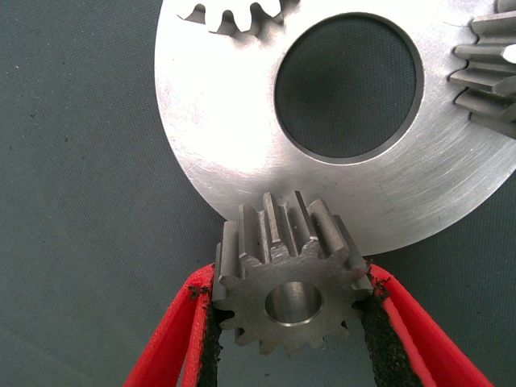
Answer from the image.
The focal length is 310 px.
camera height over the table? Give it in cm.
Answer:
12.1 centimetres
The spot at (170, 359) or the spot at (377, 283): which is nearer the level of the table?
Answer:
The spot at (377, 283)
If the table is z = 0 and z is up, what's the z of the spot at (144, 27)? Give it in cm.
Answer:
0.0 centimetres
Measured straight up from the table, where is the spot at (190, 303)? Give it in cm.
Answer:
6.5 centimetres
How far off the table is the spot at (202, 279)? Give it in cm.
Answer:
5.8 centimetres
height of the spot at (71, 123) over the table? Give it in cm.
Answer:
0.0 centimetres
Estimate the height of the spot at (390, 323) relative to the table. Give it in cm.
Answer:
6.7 centimetres
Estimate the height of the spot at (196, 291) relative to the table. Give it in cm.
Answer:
6.2 centimetres
